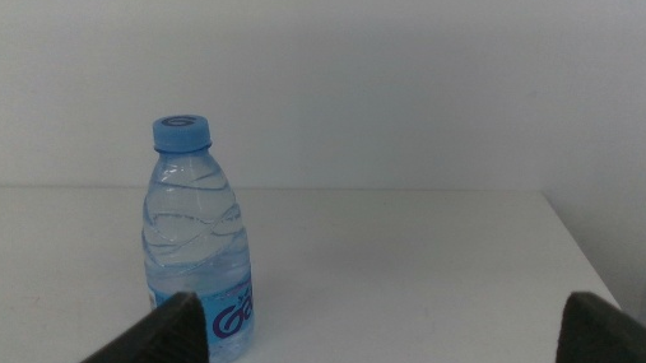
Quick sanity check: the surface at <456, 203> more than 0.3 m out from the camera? Yes.
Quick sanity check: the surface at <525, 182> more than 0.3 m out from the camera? Yes.
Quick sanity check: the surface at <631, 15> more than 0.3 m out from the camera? Yes.
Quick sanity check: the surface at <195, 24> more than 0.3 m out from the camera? Yes.
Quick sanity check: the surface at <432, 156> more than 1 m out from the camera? No.
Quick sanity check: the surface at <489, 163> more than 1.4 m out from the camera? No.
